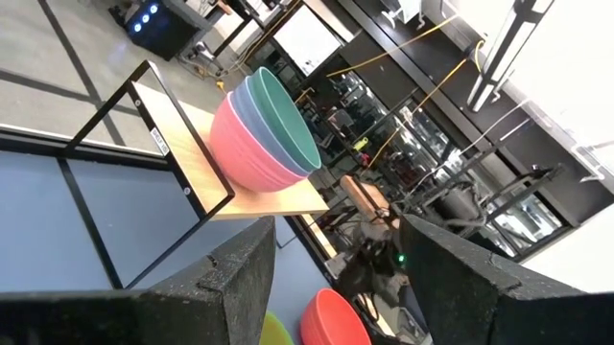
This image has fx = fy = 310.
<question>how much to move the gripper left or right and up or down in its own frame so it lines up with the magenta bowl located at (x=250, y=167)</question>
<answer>Left: 0.078 m, down: 0.056 m.</answer>
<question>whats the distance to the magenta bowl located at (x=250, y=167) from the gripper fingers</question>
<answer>Approximately 0.257 m.</answer>
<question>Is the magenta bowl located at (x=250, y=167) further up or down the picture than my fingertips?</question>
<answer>Up.</answer>
